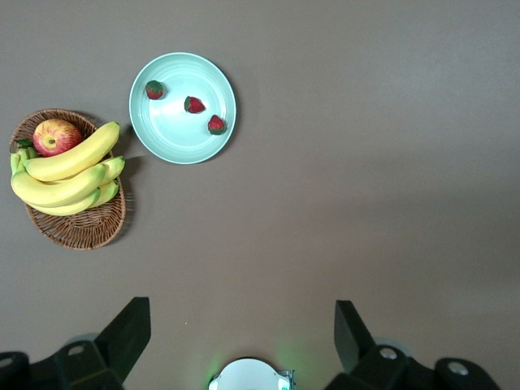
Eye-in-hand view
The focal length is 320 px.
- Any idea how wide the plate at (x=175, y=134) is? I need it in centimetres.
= 19.6
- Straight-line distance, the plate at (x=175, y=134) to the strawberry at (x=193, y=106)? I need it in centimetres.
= 6.7
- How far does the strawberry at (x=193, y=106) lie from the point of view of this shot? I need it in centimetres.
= 57.6
